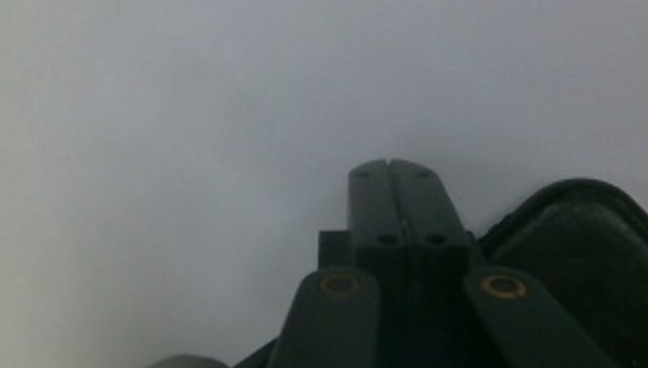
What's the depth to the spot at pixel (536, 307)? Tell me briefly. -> About 62 millimeters.
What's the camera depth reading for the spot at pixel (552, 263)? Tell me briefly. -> Roughly 84 millimeters from the viewpoint.
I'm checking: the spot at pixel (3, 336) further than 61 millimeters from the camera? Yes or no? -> yes
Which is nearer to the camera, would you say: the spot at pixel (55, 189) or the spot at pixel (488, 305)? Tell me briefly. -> the spot at pixel (488, 305)
